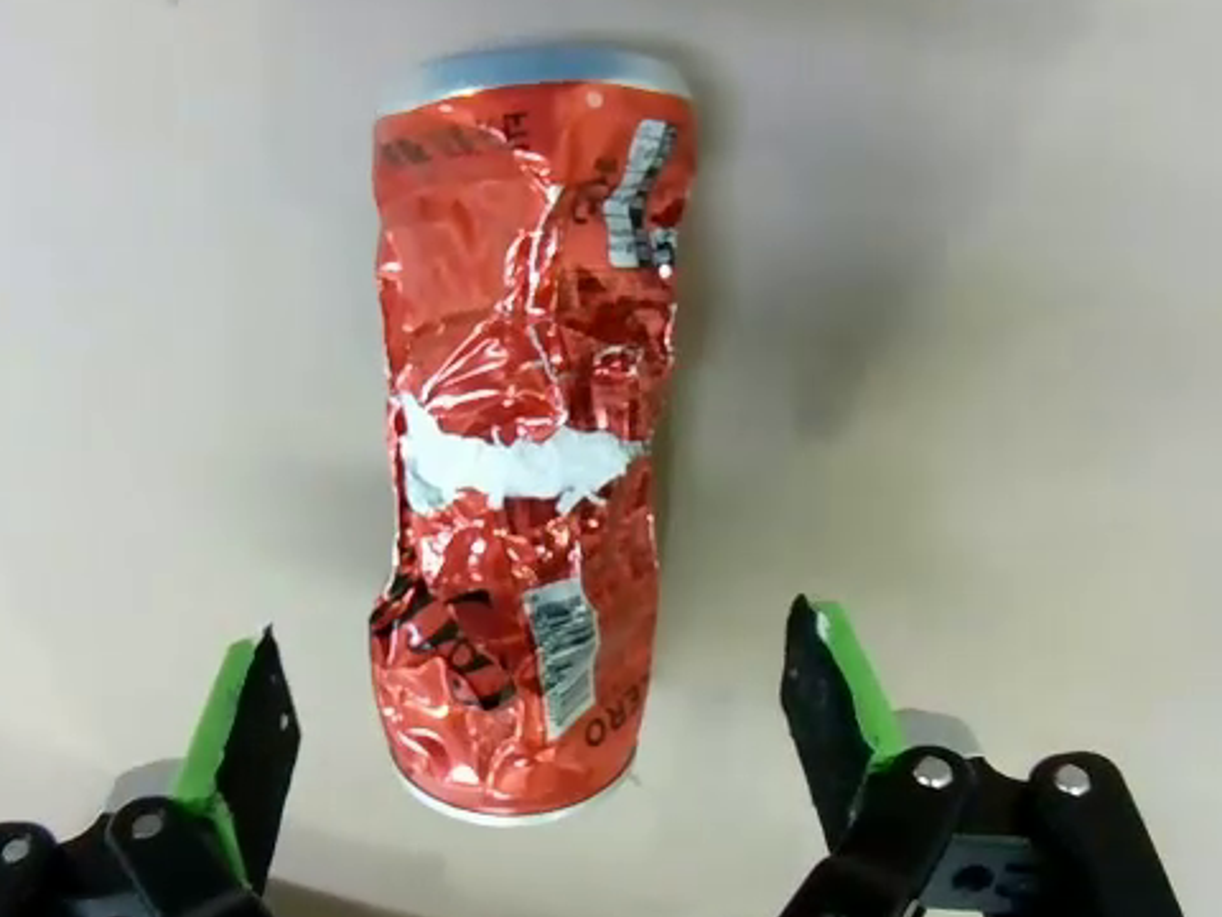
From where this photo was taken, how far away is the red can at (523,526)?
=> 14.5cm.
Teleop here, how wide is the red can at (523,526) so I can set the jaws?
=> 4.3cm.
